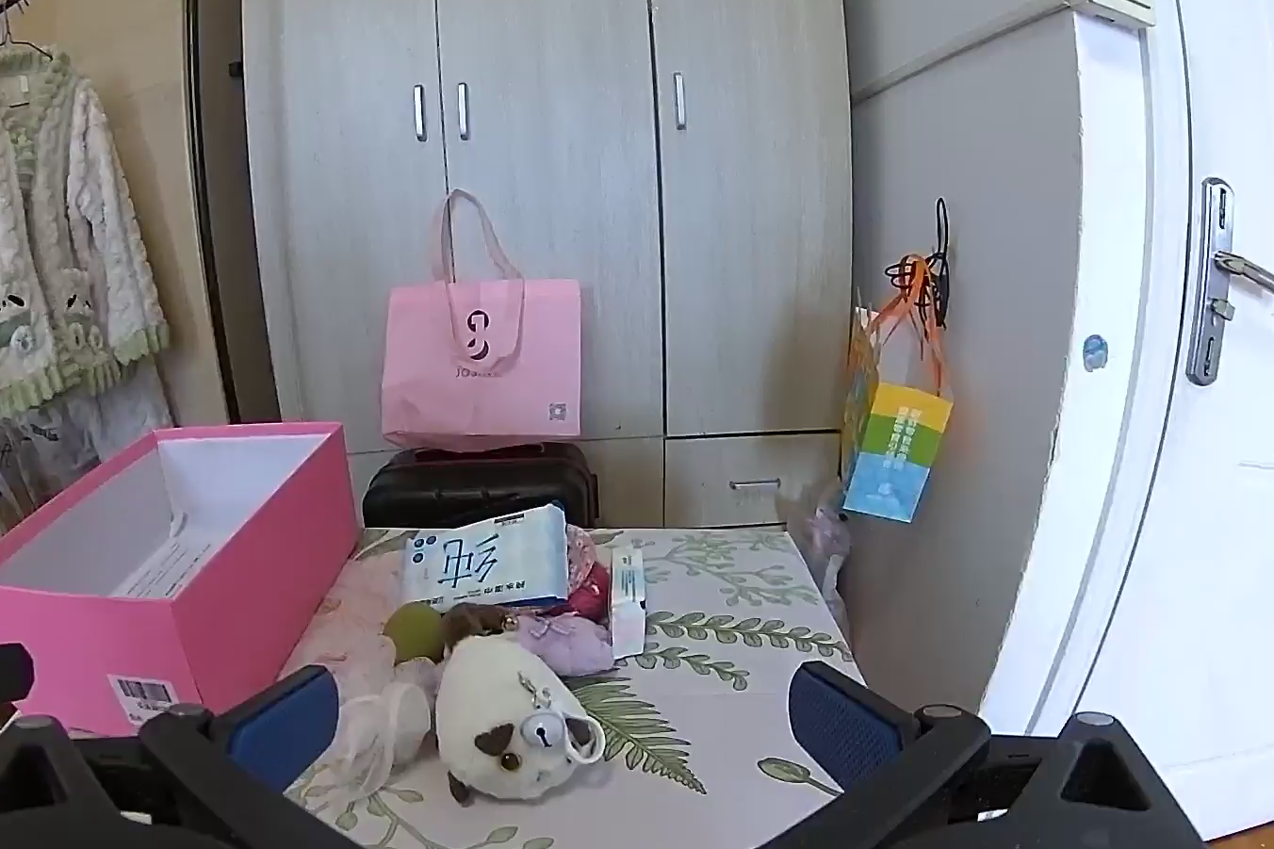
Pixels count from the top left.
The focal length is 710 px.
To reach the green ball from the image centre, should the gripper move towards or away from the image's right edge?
away from
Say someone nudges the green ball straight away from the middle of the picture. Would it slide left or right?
left
